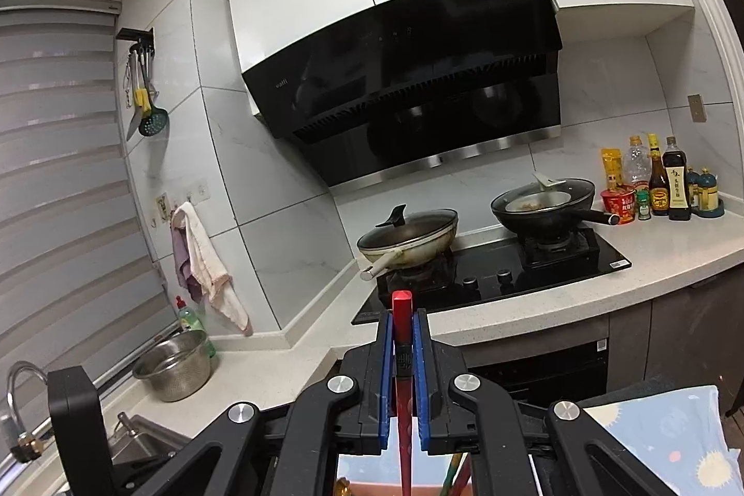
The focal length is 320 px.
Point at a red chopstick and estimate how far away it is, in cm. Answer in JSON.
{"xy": [402, 299], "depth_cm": 11.2}
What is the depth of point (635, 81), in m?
0.888
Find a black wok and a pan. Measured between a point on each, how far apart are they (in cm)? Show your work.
Black wok: pixel (538, 210), depth ≈ 76.9 cm
Pan: pixel (408, 241), depth ≈ 86.6 cm
Offset across the image ≈ 33.9 cm
Depth offset = 86.6 - 76.9 = 9.7 cm
Distance = √(offset across the image² + depth offset²) = √(33.9² + 9.7²) = 35.3 cm
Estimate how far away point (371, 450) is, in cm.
6.3
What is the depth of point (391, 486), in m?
0.260
